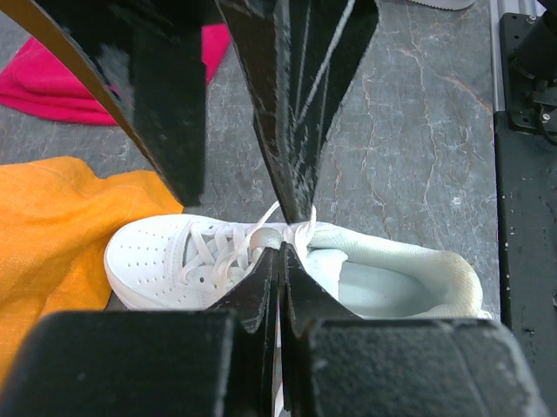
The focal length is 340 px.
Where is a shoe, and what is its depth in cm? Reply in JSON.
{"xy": [172, 261], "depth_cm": 25.6}
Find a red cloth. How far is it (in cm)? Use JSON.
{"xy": [39, 87], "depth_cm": 38.5}
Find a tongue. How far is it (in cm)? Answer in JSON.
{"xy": [324, 262], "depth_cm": 21.3}
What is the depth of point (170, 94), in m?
0.128
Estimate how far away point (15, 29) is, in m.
0.457
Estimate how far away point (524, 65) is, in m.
0.406
